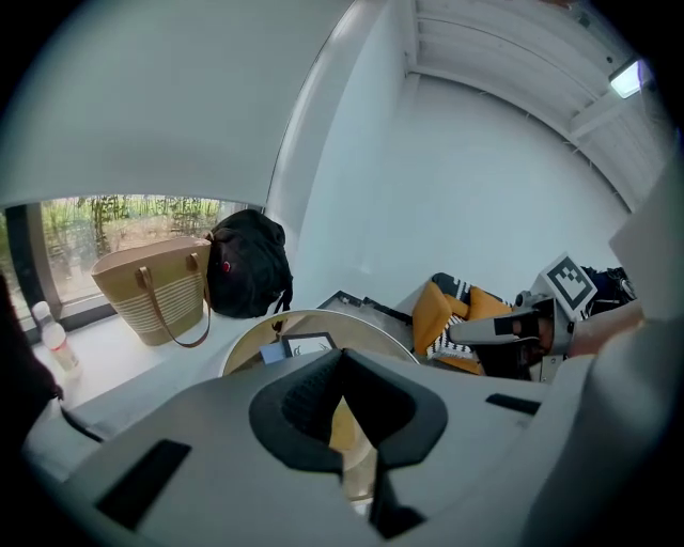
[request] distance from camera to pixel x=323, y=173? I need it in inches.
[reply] 26.3 inches
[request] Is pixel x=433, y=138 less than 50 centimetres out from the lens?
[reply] nope
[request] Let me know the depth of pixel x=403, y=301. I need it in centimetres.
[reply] 171.3 centimetres
